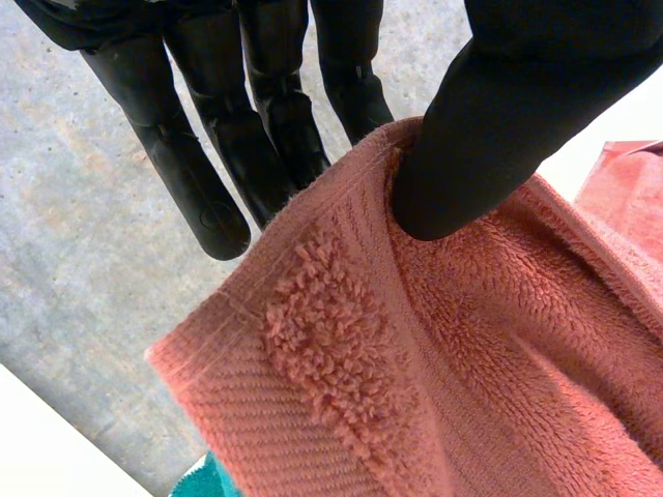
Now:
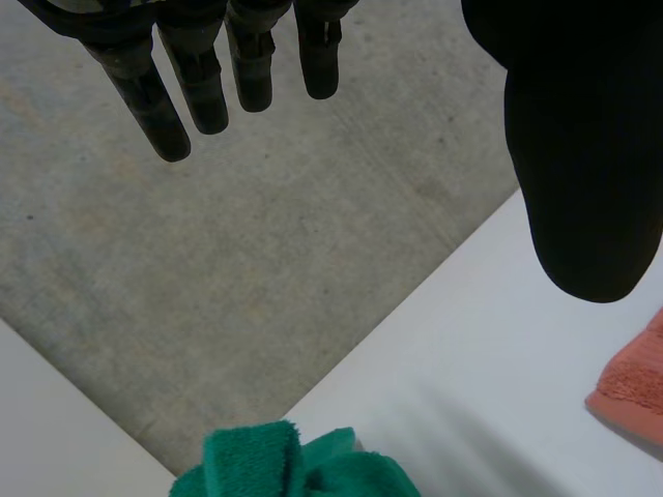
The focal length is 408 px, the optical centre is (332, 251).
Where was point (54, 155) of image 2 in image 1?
[16, 142]
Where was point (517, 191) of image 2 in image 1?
hidden
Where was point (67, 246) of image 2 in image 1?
[27, 240]
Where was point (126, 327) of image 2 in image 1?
[88, 326]
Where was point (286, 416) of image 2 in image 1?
hidden
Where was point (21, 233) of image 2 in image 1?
out of view
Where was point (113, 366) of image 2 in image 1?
[71, 365]
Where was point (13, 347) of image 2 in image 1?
out of view
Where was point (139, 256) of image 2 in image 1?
[106, 253]
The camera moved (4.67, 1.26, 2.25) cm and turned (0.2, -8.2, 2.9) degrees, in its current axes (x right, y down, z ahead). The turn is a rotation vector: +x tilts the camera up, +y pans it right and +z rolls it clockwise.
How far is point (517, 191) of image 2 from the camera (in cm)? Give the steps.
In image 1: hidden, so can't triangulate
Depth ≈ 69.5 cm
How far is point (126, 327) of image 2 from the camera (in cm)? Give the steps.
In image 1: (88, 326)
Lens distortion: small
Corrected for the turn = (88, 326) rotated by (-0.2, 8.2, -2.9) degrees = (165, 332)
Disparity in x = 165 − 126 = 39 px
Pixels from centre = 165 − 332 = -167 px
Depth = (focal length × move right − pixels from centre × move ahead) ÷ disparity = (408 × 4.67 − (-167) × 2.25) ÷ 39 = (1905.36 − (-375.75)) ÷ 39 = 2281.11 ÷ 39 = 58.5 cm
